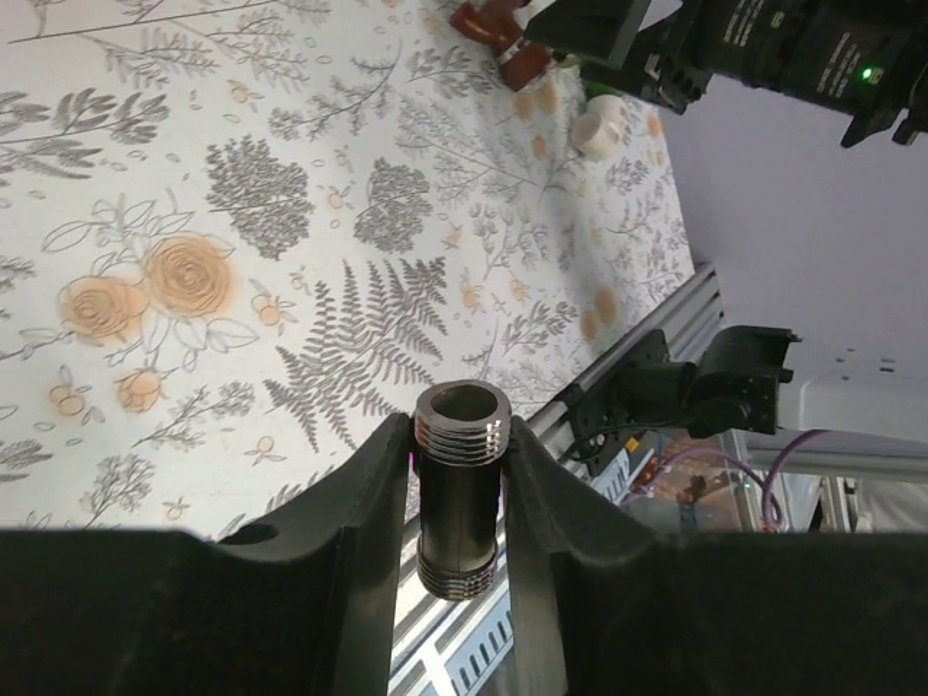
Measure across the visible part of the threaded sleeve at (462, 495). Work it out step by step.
Real size ≈ 5.2 cm
Endpoints: (462, 380), (462, 599)
Apparent size = 599 − 380 = 219 px
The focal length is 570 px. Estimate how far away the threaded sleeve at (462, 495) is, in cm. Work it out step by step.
Distance = focal length × real size ÷ apparent size = 570 × 5.2 ÷ 219 = 13.5 cm
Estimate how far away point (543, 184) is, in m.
0.481
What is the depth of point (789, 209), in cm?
68.6
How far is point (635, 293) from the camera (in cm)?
59.6
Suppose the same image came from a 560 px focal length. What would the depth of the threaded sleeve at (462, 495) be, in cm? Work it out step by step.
Distance = focal length × real size ÷ apparent size = 560 × 5.2 ÷ 219 = 13.3 cm
